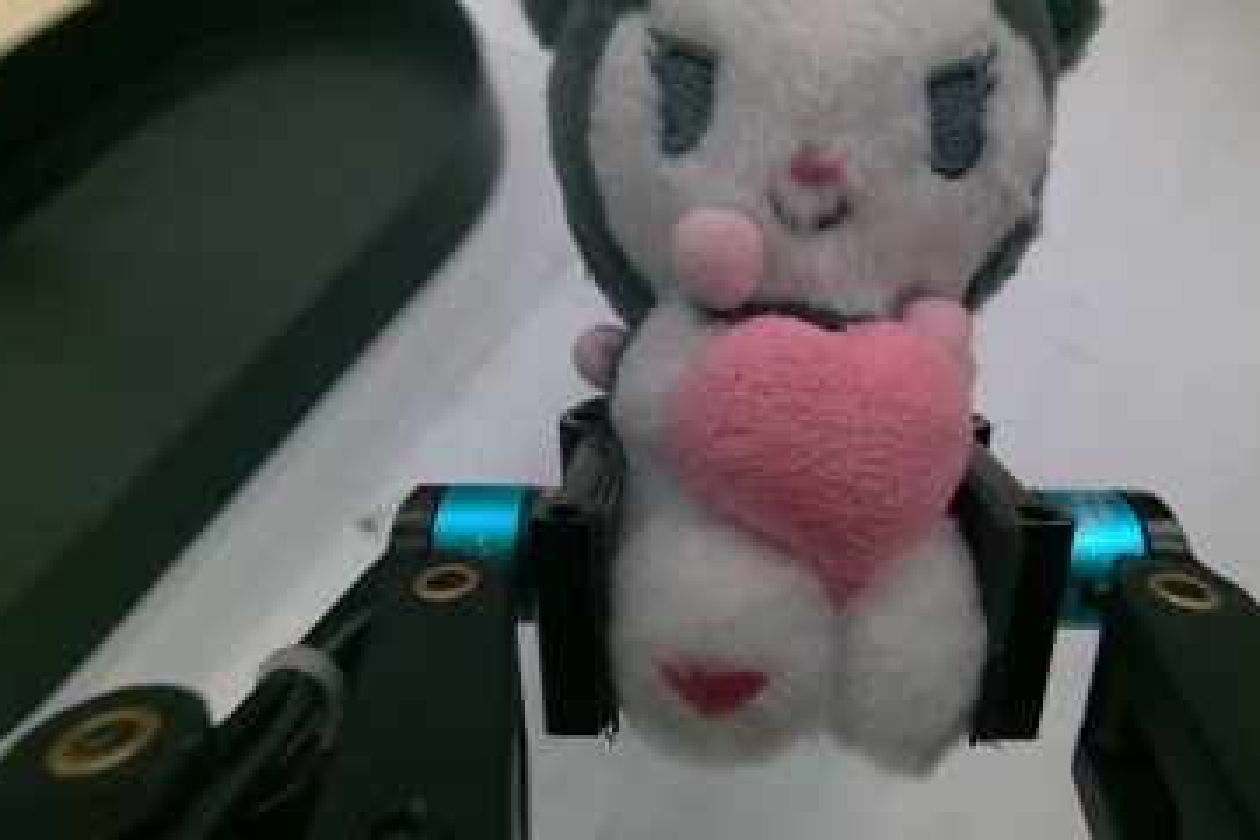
| the pink heart est. width | 0.022 meters. |
